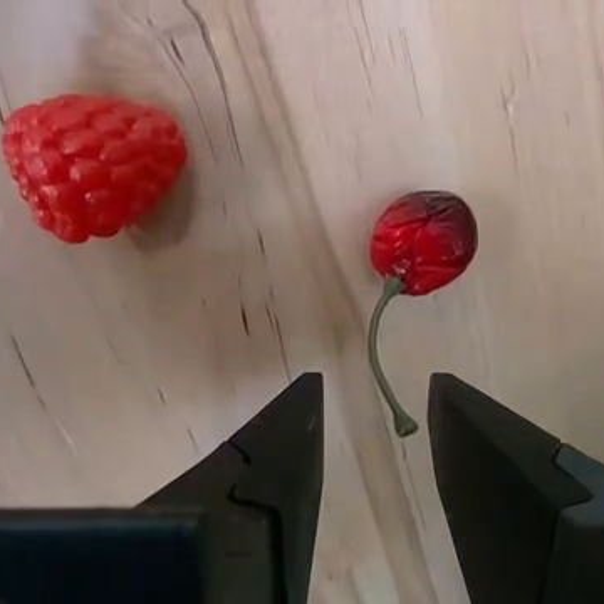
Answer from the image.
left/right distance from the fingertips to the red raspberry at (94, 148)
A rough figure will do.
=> 5 centimeters left
